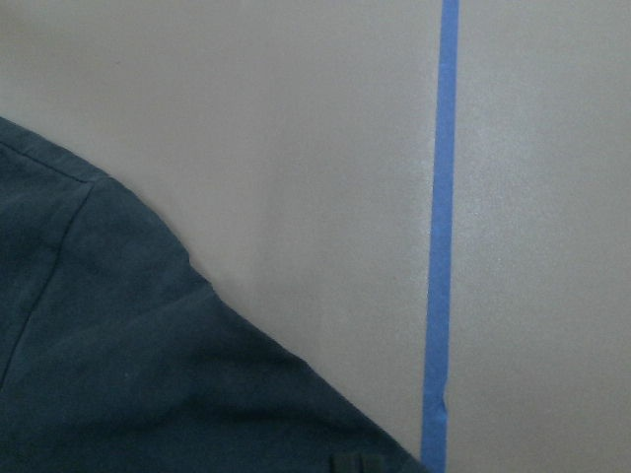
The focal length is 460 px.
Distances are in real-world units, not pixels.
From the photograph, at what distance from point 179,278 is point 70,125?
0.462ft

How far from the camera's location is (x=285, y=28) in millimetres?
298

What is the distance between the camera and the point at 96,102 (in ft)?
0.968

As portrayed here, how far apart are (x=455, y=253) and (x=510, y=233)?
0.028m

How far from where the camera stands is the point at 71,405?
208 millimetres

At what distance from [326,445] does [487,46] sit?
23.4 centimetres

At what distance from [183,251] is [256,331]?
2.40 inches

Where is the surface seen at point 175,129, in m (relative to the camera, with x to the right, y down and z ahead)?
(-0.086, -0.064, 0.276)

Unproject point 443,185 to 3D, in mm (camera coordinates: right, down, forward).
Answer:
(65, -25, 234)

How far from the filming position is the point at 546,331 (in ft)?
0.647

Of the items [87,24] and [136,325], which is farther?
[87,24]

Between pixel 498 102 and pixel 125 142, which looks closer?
pixel 498 102

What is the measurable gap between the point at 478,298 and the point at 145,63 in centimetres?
25.5

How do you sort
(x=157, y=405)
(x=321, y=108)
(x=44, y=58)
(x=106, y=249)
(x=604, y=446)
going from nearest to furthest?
(x=604, y=446), (x=157, y=405), (x=106, y=249), (x=321, y=108), (x=44, y=58)

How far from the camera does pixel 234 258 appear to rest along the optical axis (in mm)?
234

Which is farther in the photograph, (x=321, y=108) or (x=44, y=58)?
(x=44, y=58)

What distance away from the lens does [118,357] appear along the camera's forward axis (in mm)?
213

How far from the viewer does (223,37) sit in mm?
303

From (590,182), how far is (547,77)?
69 mm

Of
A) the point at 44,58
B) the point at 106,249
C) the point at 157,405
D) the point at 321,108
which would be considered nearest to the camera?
the point at 157,405

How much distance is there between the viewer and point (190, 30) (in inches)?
12.24

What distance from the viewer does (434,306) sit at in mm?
209

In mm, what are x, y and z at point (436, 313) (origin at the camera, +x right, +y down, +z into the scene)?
(54, 36, 207)
